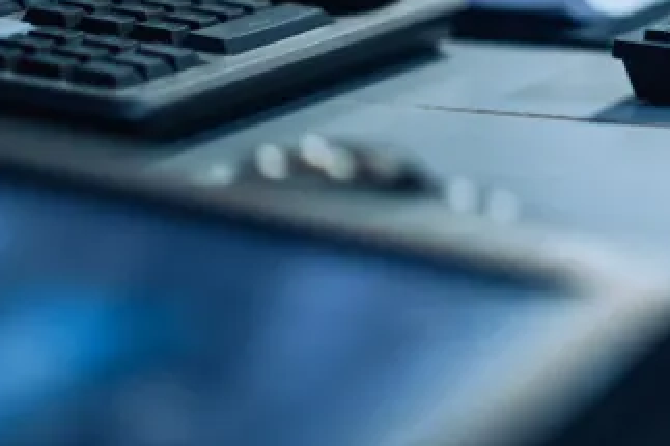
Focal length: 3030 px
1. how long the keyboard key at column 258, row 30 is?
around 5.1 centimetres
